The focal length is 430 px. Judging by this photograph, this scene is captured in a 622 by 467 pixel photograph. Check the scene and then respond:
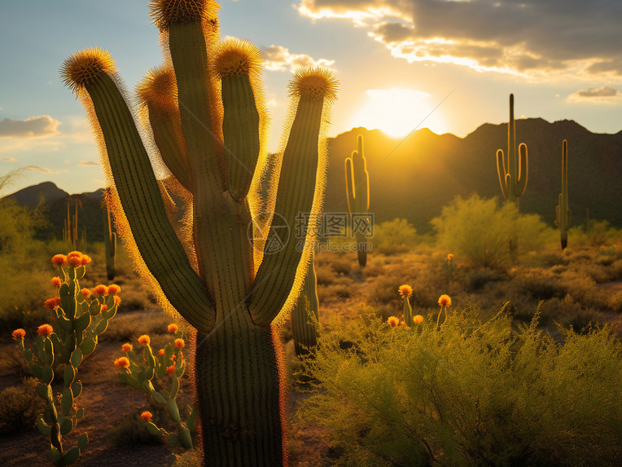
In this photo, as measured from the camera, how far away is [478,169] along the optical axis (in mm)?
63064

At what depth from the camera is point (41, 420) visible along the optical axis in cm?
403

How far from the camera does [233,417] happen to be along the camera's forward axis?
3199mm

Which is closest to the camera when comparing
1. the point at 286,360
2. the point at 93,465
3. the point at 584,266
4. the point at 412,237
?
the point at 93,465

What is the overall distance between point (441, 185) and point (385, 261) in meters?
40.8

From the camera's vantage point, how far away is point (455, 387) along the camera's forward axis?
336 centimetres

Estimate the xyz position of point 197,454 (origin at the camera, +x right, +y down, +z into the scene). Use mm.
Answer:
(-1090, 2117, 4109)

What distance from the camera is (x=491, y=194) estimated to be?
184ft

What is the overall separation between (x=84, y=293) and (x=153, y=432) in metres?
1.63

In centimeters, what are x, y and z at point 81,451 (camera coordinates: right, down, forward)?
(-269, 254, 501)

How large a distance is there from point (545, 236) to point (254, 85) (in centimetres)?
2249

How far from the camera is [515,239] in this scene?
55.7 feet

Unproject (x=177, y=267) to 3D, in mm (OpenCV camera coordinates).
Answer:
(-1039, 265, 3322)

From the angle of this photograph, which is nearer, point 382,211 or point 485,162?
point 382,211

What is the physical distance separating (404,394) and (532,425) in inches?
37.2

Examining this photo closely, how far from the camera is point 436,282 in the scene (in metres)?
13.6

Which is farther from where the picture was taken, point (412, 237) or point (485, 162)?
point (485, 162)

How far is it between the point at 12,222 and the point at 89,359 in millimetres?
4801

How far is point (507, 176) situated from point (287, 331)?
13.0 m

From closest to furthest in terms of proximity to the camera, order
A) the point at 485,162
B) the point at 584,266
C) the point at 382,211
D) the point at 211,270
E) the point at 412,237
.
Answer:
1. the point at 211,270
2. the point at 584,266
3. the point at 412,237
4. the point at 382,211
5. the point at 485,162

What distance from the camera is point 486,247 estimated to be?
16532mm

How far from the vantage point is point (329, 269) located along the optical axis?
18.0 metres

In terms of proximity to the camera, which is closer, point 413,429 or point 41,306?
point 413,429
